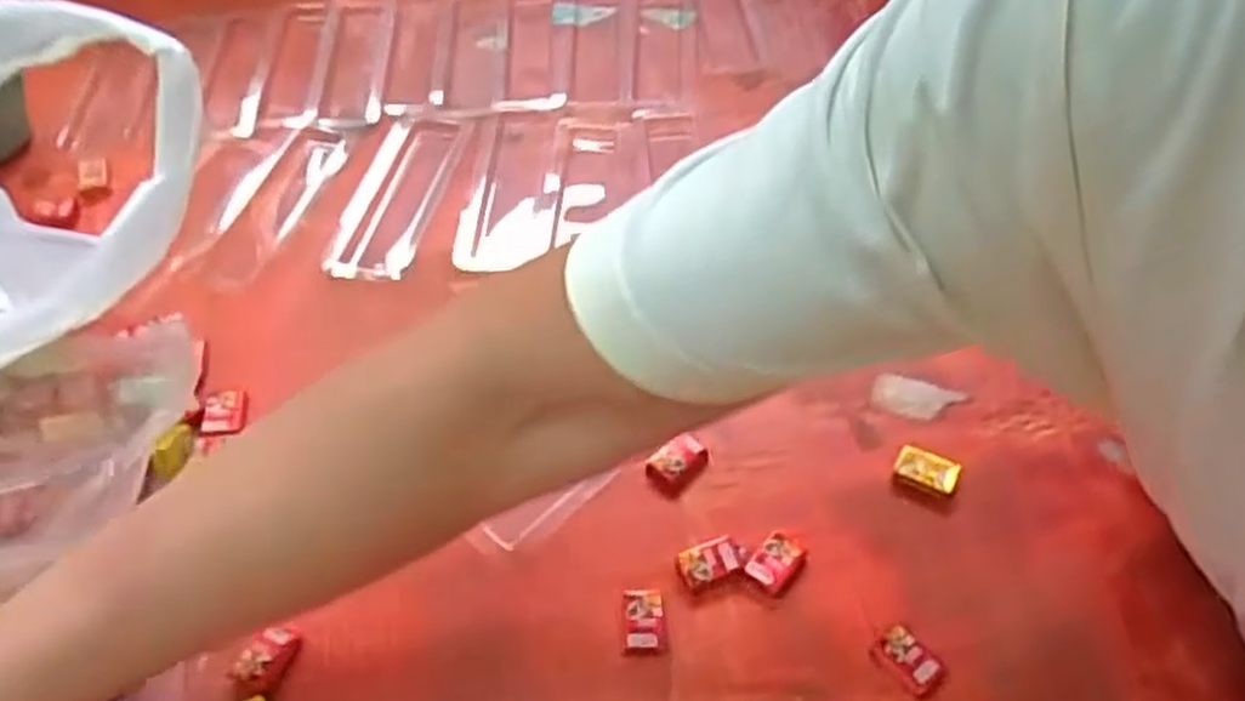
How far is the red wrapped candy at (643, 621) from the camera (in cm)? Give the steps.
Opposite edges: (643, 589), (643, 653)
Actual size: about 2.6 cm
Size in pixels = 653 - 589 = 64 px
Focal length: about 940 px
Depth = focal length * actual size / size in pixels = 940 * 2.6 / 64 = 38.2 cm
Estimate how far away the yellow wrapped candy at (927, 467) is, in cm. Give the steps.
Opposite edges: (895, 458), (957, 483)
Actual size: about 3.0 cm
Size in pixels = sqrt((957 - 895)^2 + (483 - 458)^2) = 67 px
Depth = focal length * actual size / size in pixels = 940 * 3.0 / 67 = 42.1 cm
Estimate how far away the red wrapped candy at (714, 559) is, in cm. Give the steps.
Opposite edges: (679, 575), (742, 547)
Actual size: about 2.9 cm
Size in pixels = sqrt((742 - 679)^2 + (575 - 547)^2) = 69 px
Depth = focal length * actual size / size in pixels = 940 * 2.9 / 69 = 39.5 cm
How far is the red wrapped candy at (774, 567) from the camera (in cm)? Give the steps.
Opposite edges: (795, 539), (758, 585)
Actual size: about 2.5 cm
Size in pixels = sqrt((795 - 758)^2 + (585 - 539)^2) = 59 px
Depth = focal length * actual size / size in pixels = 940 * 2.5 / 59 = 39.8 cm
